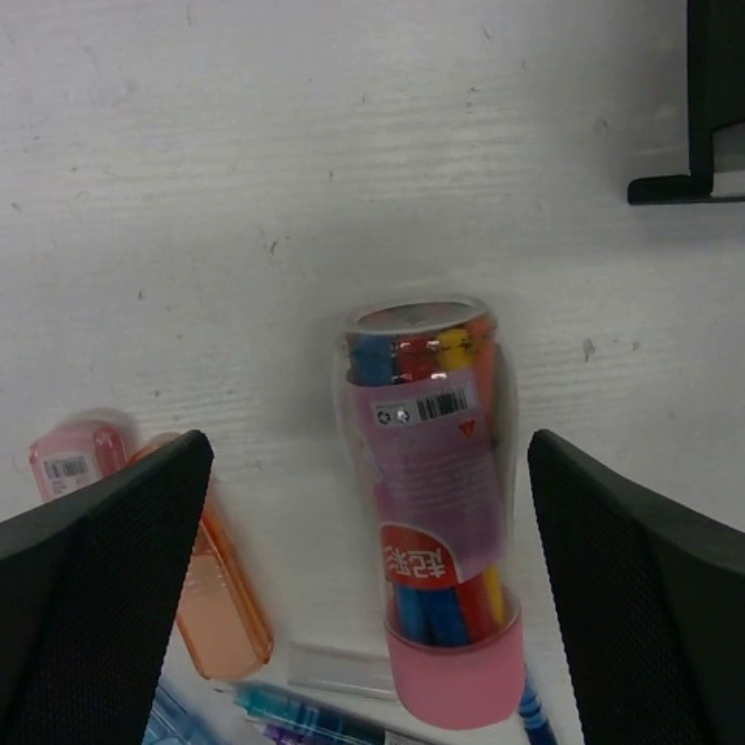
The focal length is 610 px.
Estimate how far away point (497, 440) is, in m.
0.157
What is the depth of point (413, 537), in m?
0.158
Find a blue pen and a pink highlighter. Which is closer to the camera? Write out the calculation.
Blue pen: pixel (534, 720), depth ≈ 21.8 cm
Pink highlighter: pixel (76, 453), depth ≈ 18.4 cm
Depths: 18.4 < 21.8
Closer: pink highlighter
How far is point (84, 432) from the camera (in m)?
0.186
